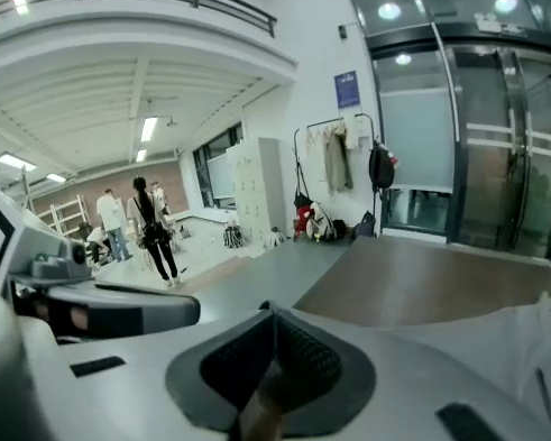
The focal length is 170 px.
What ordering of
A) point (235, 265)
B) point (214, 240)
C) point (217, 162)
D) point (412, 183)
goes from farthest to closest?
point (217, 162) → point (214, 240) → point (235, 265) → point (412, 183)

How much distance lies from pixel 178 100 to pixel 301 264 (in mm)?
3412

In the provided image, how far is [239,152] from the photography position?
276.8 cm

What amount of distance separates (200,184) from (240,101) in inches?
147.51

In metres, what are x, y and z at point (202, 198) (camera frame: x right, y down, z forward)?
(-2.690, -0.847, 5.967)

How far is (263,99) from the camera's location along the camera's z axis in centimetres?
263.0

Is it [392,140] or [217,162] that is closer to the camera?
[392,140]

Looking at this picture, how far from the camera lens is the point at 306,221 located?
2234 millimetres

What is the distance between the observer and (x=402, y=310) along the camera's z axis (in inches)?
9.08

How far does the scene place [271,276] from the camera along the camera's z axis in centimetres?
172.3

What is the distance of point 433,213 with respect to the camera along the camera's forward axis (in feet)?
5.635

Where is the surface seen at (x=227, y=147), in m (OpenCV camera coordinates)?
(-1.304, -1.990, 4.342)

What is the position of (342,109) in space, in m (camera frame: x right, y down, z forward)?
(0.835, -1.396, 1.840)

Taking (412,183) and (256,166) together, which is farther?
(256,166)

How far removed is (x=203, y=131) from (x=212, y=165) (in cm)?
115.3

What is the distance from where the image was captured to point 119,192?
14.822 ft

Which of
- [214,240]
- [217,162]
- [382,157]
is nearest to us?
[382,157]

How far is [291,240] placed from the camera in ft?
8.164

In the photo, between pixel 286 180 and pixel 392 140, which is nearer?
pixel 392 140

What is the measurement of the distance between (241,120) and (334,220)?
8.774ft

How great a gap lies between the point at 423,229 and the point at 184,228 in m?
5.115

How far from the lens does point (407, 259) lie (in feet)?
1.193

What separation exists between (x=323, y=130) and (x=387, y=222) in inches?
61.14
